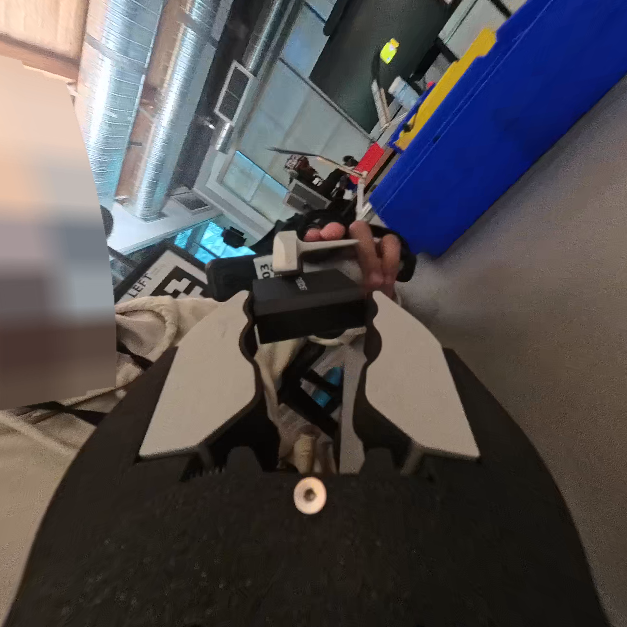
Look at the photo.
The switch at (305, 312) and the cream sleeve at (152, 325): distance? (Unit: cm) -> 36 centimetres.
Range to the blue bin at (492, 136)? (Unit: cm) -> 28 centimetres.
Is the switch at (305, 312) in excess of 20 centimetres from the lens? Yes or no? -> No.
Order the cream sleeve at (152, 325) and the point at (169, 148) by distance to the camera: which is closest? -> The cream sleeve at (152, 325).
